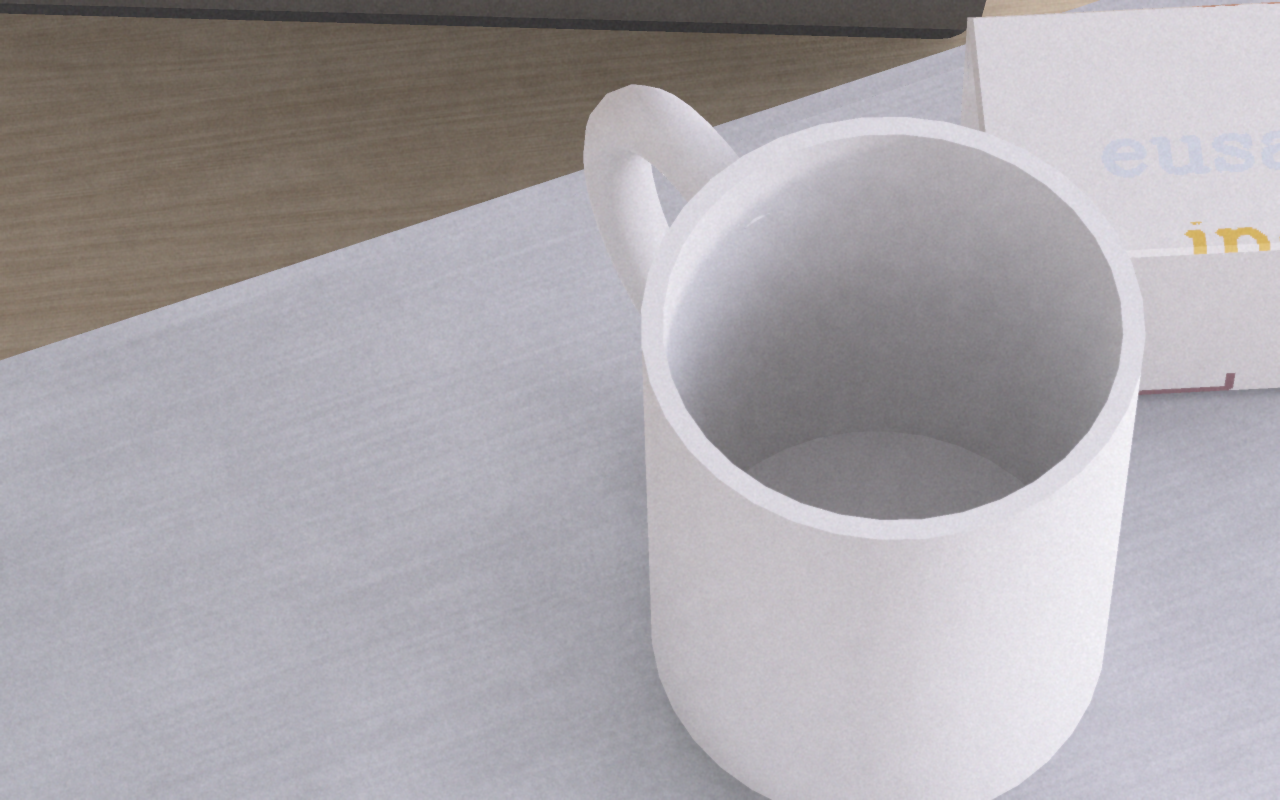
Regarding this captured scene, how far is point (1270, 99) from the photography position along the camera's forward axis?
2.333 feet

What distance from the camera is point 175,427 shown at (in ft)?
2.40

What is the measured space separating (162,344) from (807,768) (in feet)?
0.43

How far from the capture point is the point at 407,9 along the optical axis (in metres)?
1.06

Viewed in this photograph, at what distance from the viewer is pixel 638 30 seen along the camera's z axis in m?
1.07

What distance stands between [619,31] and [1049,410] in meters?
0.40

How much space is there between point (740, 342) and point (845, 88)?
8.8cm

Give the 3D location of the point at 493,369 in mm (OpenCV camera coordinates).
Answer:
(-23, -5, 736)

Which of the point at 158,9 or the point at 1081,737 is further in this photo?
the point at 158,9

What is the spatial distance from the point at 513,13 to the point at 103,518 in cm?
35.9

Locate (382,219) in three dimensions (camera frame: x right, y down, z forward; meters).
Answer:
(-0.057, -0.040, 1.049)

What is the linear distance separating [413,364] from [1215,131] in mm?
129

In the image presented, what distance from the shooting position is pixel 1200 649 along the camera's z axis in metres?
0.71

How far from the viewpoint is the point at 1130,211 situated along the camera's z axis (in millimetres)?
701

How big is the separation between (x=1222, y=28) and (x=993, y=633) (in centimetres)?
11.9

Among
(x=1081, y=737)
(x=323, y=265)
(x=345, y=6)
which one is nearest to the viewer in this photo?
(x=1081, y=737)

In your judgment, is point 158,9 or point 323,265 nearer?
point 323,265

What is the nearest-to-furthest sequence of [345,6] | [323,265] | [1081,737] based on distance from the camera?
[1081,737] < [323,265] < [345,6]

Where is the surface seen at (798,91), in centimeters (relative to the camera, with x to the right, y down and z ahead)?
(3.6, -6.9, 106.5)

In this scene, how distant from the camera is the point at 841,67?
3.506 ft

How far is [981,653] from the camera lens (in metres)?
0.65

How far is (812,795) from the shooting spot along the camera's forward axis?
2.259 feet
